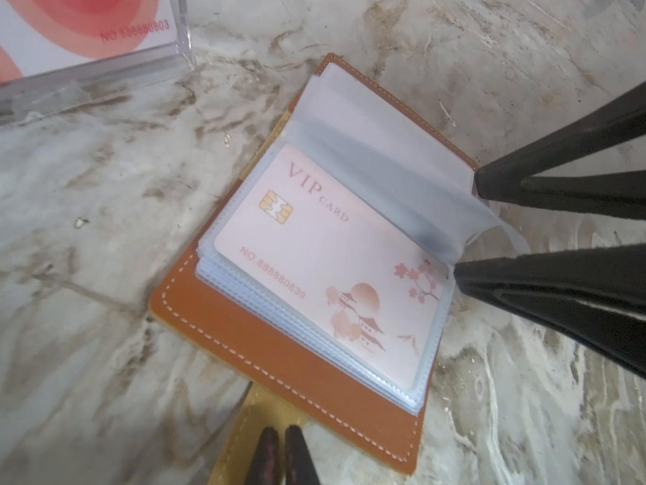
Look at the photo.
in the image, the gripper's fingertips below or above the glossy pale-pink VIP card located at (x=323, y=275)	Below
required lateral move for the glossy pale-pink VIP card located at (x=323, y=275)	Right
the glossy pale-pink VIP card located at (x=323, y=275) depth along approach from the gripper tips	4 centimeters
